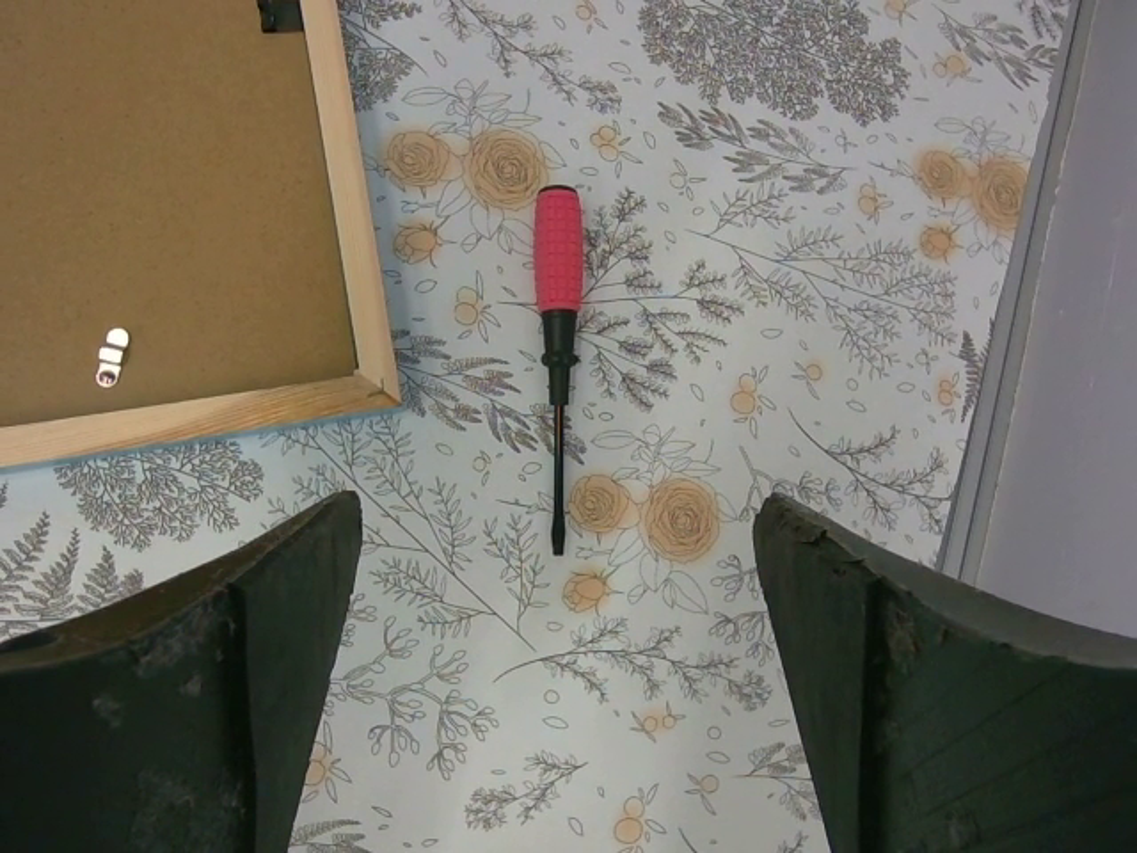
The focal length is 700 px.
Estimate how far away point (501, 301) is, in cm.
31.7
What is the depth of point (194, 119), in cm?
28.6
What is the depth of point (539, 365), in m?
0.318
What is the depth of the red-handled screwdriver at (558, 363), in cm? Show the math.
Physical size ≈ 16.3 cm
Endpoints: (558, 185), (558, 555)
Size in the image = 555 − 185 = 370 px
Distance from the camera = focal length × physical size ÷ size in the image = 700 × 16.3 ÷ 370 = 30.8 cm
